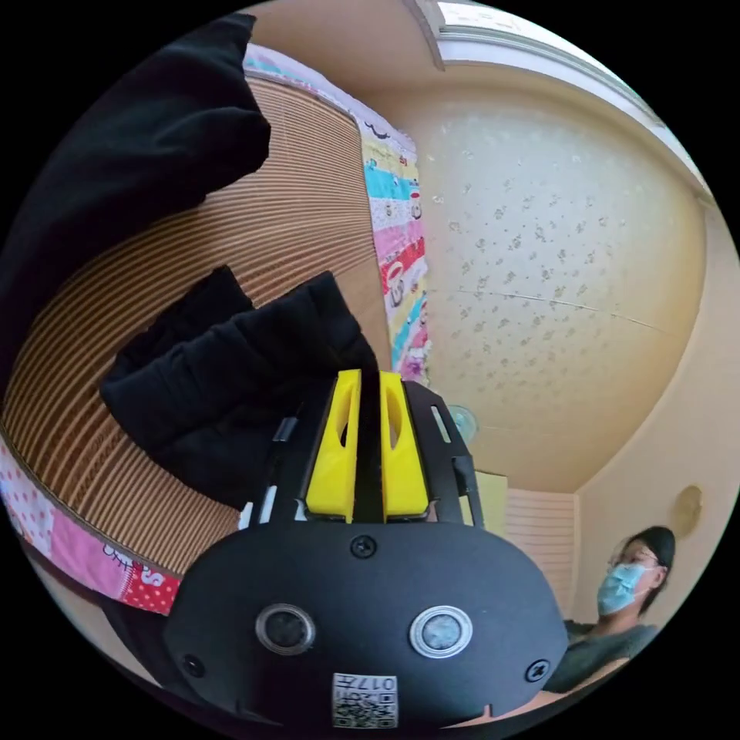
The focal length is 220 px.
[INFO] the spot at pixel 560,294 depth from viewpoint: 1.035 meters.
[INFO] camera range to the spot at pixel 555,307: 1.098 meters.
[INFO] depth to the spot at pixel 490,206: 0.901 meters.
[INFO] depth reading for the spot at pixel 513,220: 0.898 meters.
